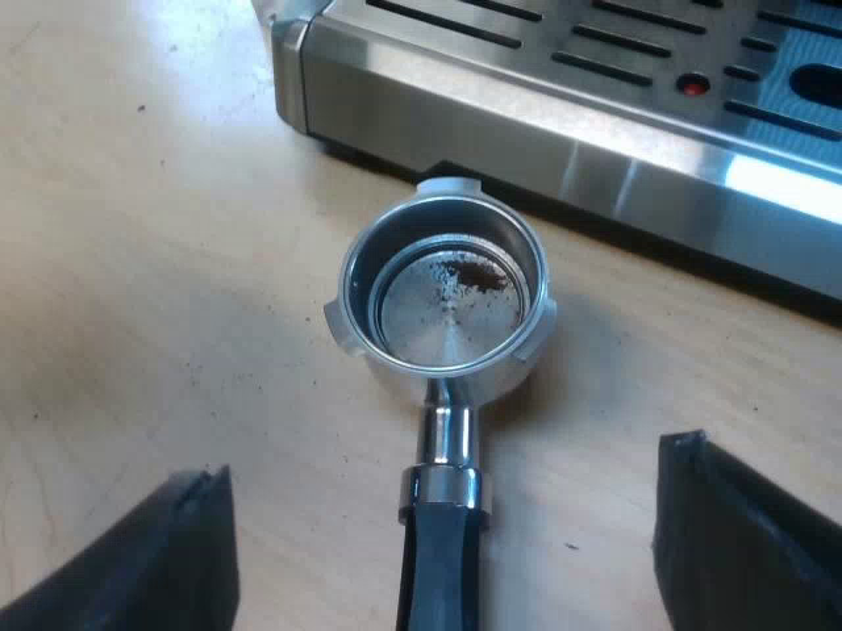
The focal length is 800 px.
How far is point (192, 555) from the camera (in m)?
0.096
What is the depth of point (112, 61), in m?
0.403
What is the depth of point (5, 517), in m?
0.276
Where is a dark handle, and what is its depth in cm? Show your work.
Location: (440, 581)
Endpoints: (403, 566), (478, 569)
Apparent size = √((478 - 403)² + (569 - 566)²) = 75 px
Real size ≈ 2.0 cm
Depth = focal length × real size / apparent size = 800 × 2.0 / 75 = 21.3 cm
